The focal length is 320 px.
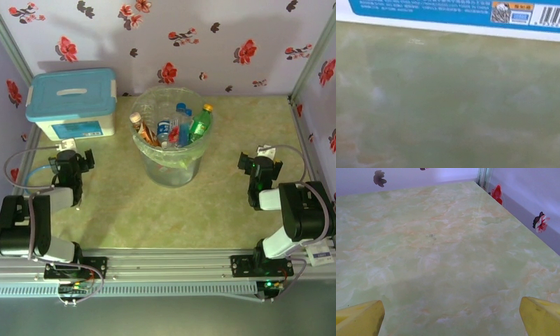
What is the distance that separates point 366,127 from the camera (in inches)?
8.04

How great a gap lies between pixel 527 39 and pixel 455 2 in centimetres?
6.5

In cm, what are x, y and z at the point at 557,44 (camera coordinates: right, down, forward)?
(7.7, -2.9, 23.8)

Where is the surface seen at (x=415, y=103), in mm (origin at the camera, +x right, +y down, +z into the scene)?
(-22, 12, 213)

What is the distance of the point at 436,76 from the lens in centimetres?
22.5

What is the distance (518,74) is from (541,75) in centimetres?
1.5

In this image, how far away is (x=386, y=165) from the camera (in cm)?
19.1

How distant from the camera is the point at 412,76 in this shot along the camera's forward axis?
0.737ft

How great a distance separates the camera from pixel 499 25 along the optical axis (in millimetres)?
223

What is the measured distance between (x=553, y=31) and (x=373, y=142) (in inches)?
5.42

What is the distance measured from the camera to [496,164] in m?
0.192

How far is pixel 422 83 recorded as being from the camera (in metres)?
0.222

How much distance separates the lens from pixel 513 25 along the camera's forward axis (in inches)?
8.67

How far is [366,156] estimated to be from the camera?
19.4 cm

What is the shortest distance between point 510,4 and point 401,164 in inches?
4.61

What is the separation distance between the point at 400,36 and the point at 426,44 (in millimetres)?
21

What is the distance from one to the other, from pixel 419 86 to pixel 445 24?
48 mm

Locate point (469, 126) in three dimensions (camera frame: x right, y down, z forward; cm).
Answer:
(1.3, 2.5, 20.4)
